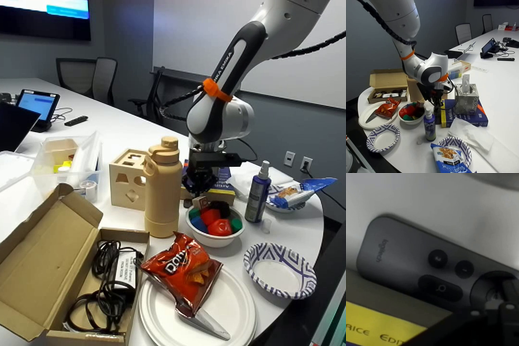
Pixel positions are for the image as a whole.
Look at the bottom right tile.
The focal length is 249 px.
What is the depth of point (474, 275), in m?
0.175
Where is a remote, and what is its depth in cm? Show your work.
Pixel: (401, 251)
Edge pixels: (442, 307), (467, 249)
Apparent size = √((467 − 442)² + (307 − 249)²) = 63 px
Physical size ≈ 4.6 cm
Distance from the camera = focal length × physical size / apparent size = 249 × 4.6 / 63 = 18.2 cm
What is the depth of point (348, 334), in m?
0.140
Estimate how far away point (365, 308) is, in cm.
13.7
